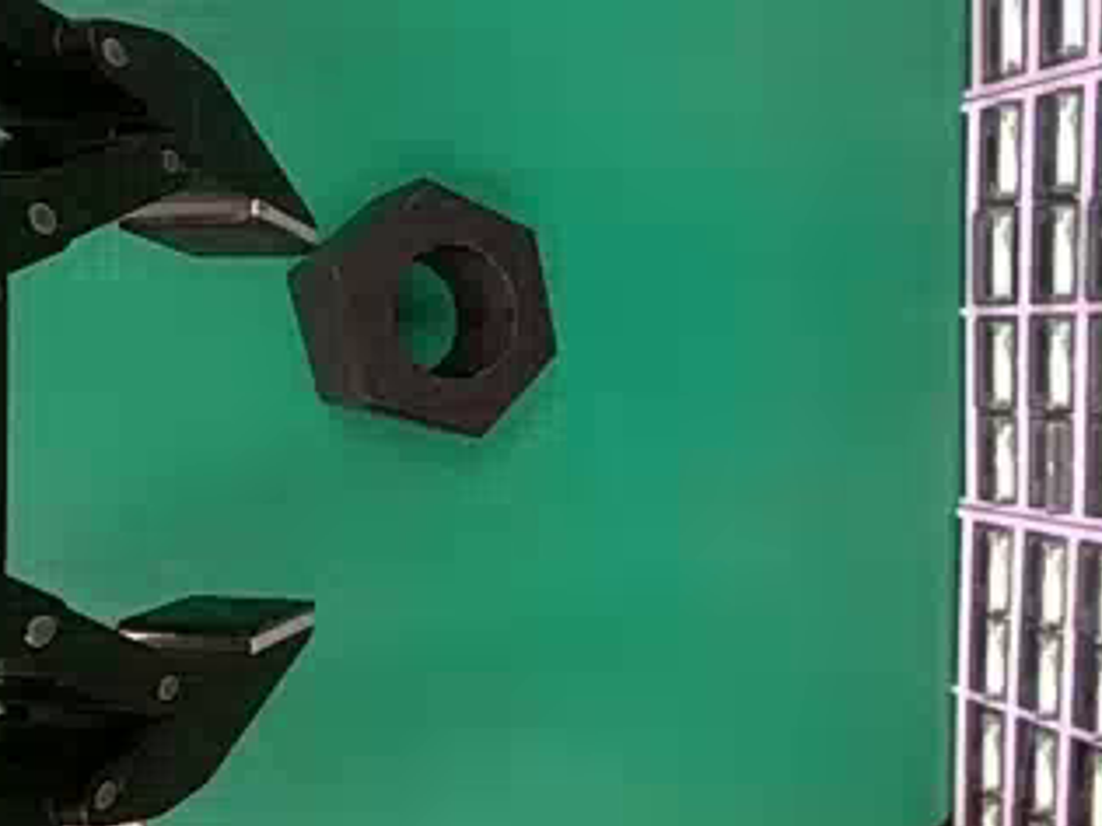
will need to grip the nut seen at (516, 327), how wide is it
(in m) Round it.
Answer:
~0.09 meters
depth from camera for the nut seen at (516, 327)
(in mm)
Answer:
~297 millimeters
